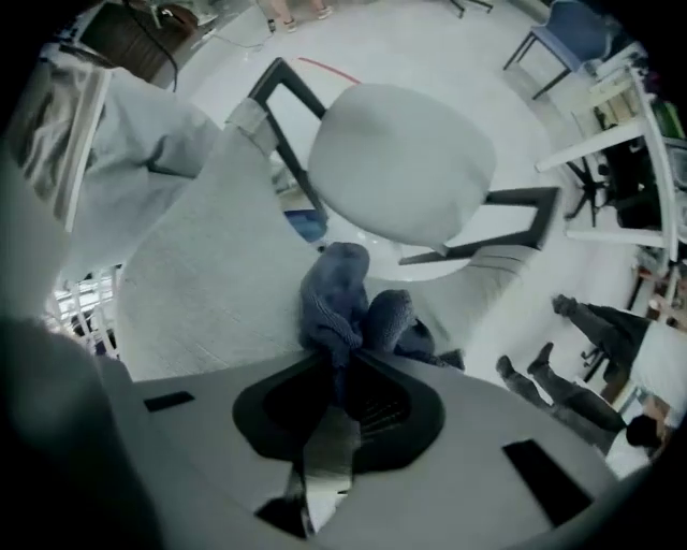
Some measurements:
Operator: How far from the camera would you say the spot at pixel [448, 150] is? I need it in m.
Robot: 0.270 m.
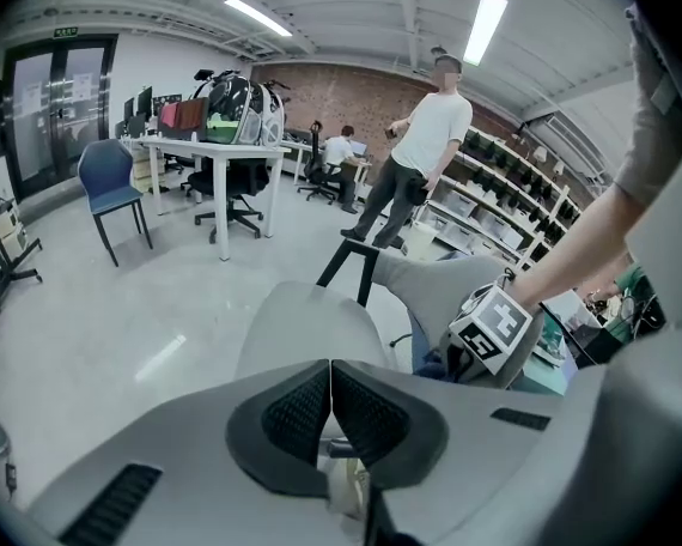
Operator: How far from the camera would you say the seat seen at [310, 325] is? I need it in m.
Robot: 0.473 m.
